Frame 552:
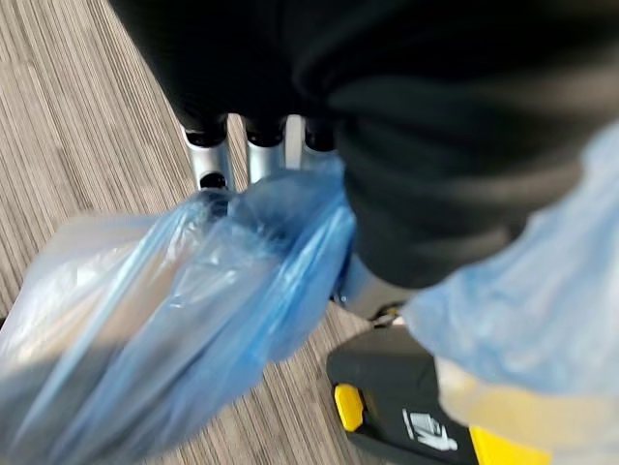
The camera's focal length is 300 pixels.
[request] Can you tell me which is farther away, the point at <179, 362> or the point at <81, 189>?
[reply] point at <81, 189>
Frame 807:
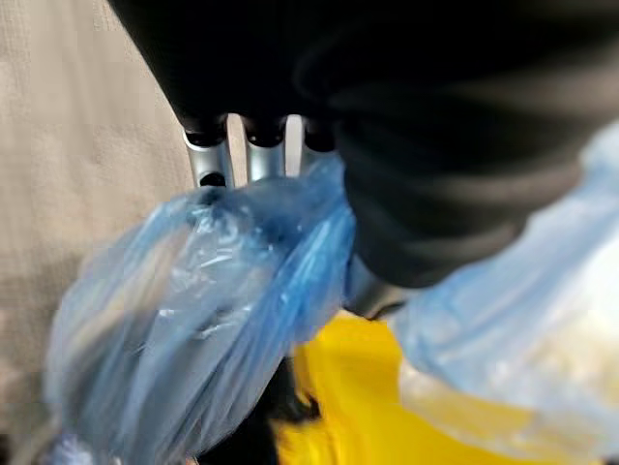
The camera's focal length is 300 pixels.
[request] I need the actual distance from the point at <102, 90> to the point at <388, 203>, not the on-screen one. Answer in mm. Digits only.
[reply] 640
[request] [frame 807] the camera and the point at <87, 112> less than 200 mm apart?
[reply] nope
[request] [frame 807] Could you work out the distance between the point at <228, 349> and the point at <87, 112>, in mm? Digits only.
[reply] 593
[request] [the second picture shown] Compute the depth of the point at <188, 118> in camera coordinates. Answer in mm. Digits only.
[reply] 103
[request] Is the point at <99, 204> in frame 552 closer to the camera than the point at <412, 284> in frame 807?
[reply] nope
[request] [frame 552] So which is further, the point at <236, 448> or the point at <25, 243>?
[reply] point at <236, 448>
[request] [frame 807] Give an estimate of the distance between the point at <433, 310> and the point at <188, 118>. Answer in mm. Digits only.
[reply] 189
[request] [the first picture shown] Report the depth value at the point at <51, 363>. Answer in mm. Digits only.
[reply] 84
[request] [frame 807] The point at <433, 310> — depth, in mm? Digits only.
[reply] 213
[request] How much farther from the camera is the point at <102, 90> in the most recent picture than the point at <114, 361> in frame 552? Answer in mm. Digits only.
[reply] 427
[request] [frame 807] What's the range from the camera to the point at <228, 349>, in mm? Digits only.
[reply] 89
